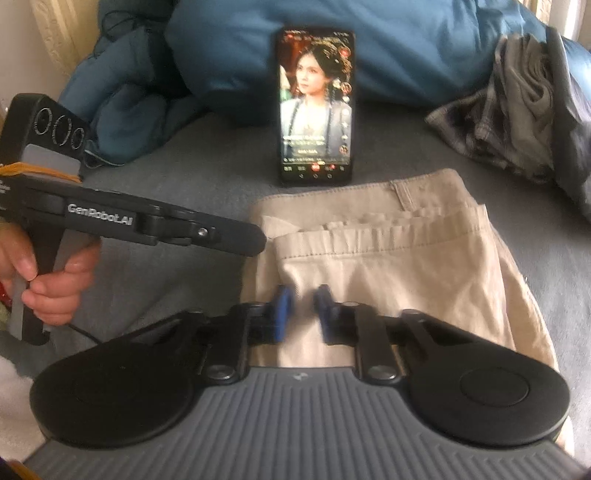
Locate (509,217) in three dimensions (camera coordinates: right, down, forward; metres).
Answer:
(0.204, -0.018, 0.211)

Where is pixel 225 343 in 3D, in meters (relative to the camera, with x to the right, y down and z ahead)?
(-0.021, 0.030, 0.071)

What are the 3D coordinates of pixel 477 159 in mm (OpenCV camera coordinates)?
(203, -88, 260)

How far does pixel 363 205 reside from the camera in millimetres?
187

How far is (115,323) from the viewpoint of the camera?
0.20m

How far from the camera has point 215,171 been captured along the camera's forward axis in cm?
29.1

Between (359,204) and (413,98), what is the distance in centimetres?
20.0

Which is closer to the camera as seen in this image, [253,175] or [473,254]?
[473,254]

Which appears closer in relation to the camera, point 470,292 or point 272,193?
point 470,292

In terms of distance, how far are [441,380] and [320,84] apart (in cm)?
25.1

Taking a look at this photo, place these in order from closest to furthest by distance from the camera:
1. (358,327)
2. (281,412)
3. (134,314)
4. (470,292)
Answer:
1. (281,412)
2. (358,327)
3. (470,292)
4. (134,314)

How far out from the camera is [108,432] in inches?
1.26

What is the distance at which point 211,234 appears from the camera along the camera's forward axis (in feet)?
0.47

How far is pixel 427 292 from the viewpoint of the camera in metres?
0.14

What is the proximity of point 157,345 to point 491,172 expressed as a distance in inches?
12.92

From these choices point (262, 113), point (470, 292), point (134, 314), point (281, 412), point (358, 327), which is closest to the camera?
point (281, 412)

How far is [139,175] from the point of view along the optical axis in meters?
0.33

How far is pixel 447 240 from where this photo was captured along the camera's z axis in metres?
0.14

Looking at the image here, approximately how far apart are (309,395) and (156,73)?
1.531 feet

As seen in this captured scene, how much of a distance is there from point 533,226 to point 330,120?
23.1cm

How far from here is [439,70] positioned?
25.1 cm

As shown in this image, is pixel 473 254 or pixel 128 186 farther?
pixel 128 186

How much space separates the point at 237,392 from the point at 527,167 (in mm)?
319
